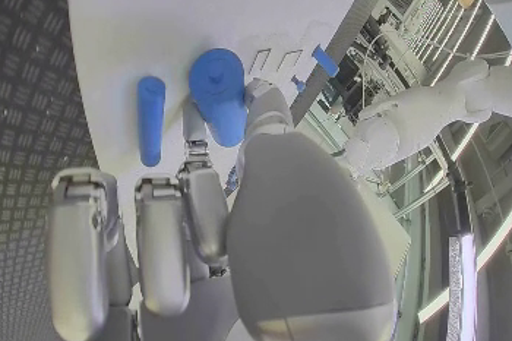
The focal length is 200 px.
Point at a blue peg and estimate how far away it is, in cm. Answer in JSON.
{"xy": [152, 117], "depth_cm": 9.3}
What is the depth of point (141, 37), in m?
0.077
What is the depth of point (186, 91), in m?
0.127
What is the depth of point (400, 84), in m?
0.657
